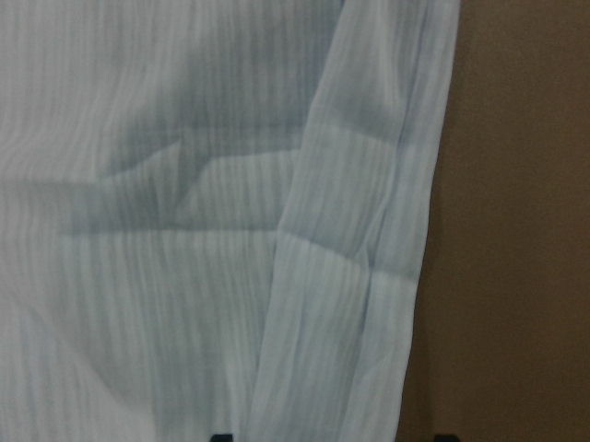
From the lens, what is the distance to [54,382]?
0.15m

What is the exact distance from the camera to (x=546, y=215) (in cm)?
15.4

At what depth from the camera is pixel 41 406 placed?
15.2cm

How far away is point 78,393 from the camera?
0.15 m

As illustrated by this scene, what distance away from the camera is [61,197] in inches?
6.07

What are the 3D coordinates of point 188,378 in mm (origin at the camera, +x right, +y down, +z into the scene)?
(-39, 57, 153)

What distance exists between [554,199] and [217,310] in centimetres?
12.8

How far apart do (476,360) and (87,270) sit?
0.468ft

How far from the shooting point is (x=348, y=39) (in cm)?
14.8

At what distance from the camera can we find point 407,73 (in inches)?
6.00

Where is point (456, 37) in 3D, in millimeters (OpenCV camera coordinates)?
(60, -68, 158)

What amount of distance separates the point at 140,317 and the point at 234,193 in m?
0.06

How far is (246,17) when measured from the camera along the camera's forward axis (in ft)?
0.52

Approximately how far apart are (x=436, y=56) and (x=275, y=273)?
3.88 inches

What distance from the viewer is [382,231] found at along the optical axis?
0.15m

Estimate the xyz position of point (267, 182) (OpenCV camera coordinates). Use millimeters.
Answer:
(-10, -13, 154)

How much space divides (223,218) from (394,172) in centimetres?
6.3

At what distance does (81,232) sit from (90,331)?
0.04 m
